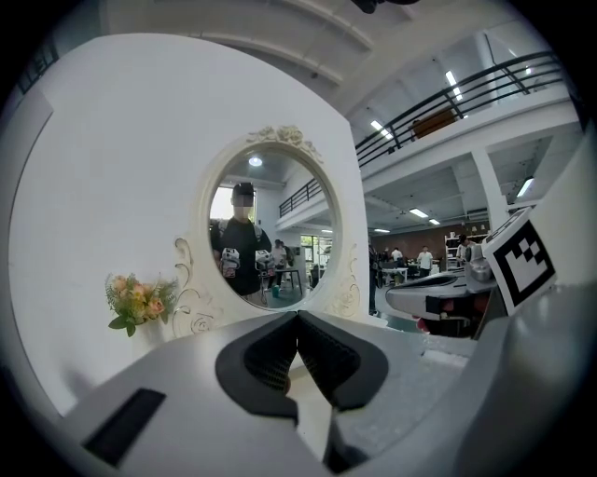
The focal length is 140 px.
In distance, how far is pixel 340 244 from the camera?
21.07 inches

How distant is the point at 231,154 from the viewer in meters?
0.363

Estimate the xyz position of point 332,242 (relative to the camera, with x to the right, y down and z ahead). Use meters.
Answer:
(0.135, 0.012, 0.553)

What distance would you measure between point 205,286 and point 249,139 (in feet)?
1.509

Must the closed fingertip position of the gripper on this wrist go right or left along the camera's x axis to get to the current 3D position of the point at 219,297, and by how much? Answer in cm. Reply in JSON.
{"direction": "left", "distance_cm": 21.5}

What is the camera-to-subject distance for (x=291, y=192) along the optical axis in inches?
19.56

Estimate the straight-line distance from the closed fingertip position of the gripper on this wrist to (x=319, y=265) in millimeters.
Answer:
421

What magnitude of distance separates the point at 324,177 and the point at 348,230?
0.239 metres

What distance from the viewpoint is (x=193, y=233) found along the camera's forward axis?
30.6cm

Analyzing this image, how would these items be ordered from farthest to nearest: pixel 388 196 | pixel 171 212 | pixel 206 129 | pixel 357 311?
1. pixel 388 196
2. pixel 357 311
3. pixel 206 129
4. pixel 171 212

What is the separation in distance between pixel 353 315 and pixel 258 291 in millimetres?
415

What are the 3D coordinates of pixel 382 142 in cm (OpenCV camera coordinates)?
(177.3, -206.2, 236.1)

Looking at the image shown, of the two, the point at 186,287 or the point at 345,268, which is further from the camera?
the point at 345,268

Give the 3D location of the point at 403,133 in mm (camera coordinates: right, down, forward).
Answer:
(1971, -2001, 1912)

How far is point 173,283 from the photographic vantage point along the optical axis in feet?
0.898

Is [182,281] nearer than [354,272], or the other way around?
[182,281]

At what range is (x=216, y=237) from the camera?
0.351m

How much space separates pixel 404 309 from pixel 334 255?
0.407 metres

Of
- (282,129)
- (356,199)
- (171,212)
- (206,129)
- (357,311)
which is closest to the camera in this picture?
(171,212)

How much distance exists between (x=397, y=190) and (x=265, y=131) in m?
3.195

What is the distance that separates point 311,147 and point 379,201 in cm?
343.4

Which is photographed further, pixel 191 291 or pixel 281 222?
pixel 281 222

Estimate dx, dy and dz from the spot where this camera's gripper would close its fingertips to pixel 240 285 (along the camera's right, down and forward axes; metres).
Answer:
(-0.174, 0.078, 0.265)

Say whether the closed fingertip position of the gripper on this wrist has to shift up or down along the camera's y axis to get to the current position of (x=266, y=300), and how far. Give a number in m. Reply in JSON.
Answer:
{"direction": "down", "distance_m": 0.136}

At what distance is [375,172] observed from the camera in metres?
2.356

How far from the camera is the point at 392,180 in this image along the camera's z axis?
2.077 m

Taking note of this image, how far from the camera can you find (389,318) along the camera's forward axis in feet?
6.757
